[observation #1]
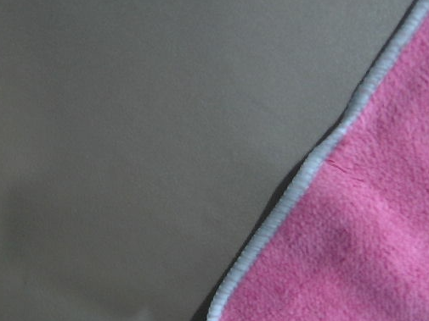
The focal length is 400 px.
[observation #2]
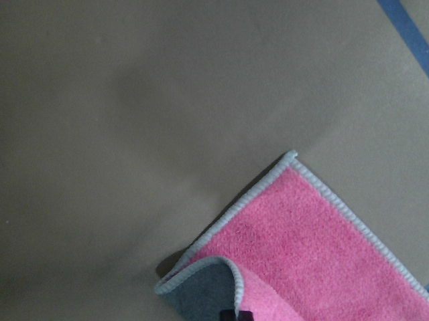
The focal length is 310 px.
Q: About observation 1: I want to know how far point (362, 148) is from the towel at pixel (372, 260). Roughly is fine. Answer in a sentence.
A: Going straight from point (362, 148) to the towel at pixel (372, 260) covers 0.05 meters.
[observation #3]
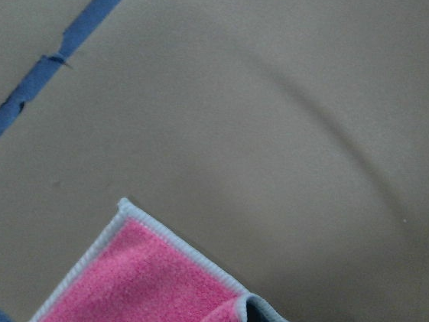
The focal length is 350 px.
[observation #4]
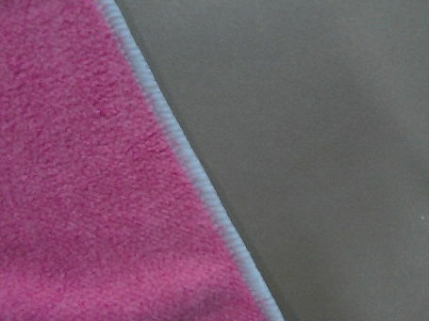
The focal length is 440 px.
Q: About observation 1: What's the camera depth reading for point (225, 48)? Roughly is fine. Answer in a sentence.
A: From where the picture was taken, point (225, 48) is about 0.16 meters away.
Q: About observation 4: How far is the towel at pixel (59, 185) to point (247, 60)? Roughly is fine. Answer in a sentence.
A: The distance separating the towel at pixel (59, 185) and point (247, 60) is roughly 0.08 meters.
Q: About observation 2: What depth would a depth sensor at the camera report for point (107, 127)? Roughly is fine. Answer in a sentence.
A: The depth of point (107, 127) is 0.19 meters.
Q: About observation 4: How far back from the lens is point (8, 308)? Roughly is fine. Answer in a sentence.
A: The scene depth at point (8, 308) is 0.16 meters.
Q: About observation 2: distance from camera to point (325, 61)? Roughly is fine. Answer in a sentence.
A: Point (325, 61) lies at roughly 0.18 meters from the camera.
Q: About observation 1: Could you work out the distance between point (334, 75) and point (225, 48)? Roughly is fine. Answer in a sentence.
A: Measured in 3D, the distance from point (334, 75) to point (225, 48) is 0.05 meters.
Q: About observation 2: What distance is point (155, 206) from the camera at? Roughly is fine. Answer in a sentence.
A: The distance between the camera and point (155, 206) comes out to 0.20 meters.
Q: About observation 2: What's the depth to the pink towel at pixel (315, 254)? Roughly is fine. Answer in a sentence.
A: The distance between the camera and the pink towel at pixel (315, 254) comes out to 0.20 meters.
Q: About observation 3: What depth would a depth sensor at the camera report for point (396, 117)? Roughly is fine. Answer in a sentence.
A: In camera coordinates, point (396, 117) has a depth of 0.18 meters.
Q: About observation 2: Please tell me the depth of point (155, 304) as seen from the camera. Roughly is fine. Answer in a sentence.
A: The estimated depth of point (155, 304) from the camera is 0.21 meters.
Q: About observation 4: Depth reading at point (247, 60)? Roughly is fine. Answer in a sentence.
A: Point (247, 60) has a depth from the camera of 0.16 meters.
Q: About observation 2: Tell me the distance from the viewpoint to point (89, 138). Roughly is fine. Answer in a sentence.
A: Point (89, 138) appears at a camera distance of 0.19 meters.
